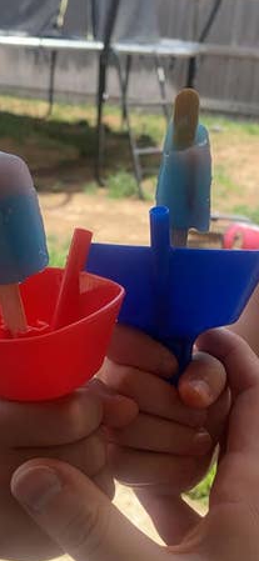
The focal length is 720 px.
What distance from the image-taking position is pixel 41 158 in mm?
4643

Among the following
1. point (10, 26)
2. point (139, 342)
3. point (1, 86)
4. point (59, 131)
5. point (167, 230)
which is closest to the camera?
point (167, 230)

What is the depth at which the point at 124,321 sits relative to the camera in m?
0.49

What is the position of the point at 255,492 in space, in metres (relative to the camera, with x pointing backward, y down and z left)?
(-0.45, 0.13, -0.08)

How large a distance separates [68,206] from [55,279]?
3103mm

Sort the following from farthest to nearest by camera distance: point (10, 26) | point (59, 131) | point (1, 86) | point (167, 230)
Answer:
point (1, 86) > point (59, 131) > point (10, 26) > point (167, 230)

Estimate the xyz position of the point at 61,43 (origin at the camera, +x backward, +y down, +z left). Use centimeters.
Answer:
(-396, -129, 37)

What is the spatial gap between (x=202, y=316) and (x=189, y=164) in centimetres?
10

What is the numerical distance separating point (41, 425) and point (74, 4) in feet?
14.9

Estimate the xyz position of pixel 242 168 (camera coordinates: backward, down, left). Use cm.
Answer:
(-456, -70, -71)

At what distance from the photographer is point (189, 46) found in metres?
4.84

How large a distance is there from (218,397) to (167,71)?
5.09 metres

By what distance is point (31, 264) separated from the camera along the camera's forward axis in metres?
0.38

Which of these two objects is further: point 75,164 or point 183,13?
point 183,13

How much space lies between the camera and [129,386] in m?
0.50

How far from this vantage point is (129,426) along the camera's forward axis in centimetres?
50

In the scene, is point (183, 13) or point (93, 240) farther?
point (183, 13)

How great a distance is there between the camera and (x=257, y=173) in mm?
4477

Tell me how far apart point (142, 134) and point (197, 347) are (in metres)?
5.02

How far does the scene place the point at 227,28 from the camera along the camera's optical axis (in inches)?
251

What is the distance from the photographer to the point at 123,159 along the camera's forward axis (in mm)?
4746

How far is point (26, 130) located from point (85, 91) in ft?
4.73
